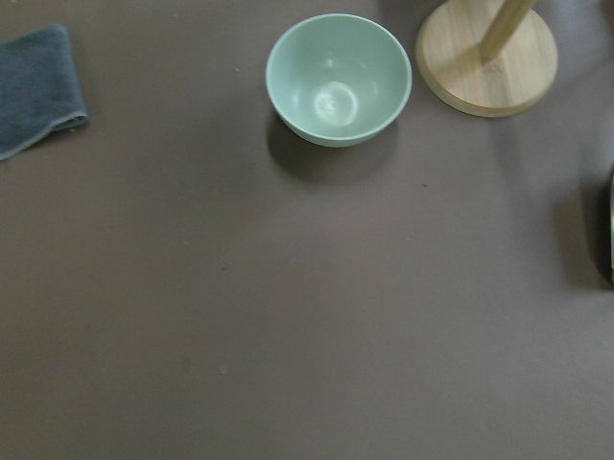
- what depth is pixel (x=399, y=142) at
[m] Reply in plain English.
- It's roughly 0.46 metres from the lens.
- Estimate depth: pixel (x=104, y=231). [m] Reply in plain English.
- Looks like 0.43 metres.
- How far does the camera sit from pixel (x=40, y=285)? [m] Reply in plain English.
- Around 0.41 metres.
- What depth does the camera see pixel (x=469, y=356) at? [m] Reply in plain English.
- About 0.40 metres.
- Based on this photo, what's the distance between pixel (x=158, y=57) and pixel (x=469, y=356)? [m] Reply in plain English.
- Roughly 0.44 metres.
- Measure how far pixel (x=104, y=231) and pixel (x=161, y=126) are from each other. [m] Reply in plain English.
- I'd say 0.12 metres.
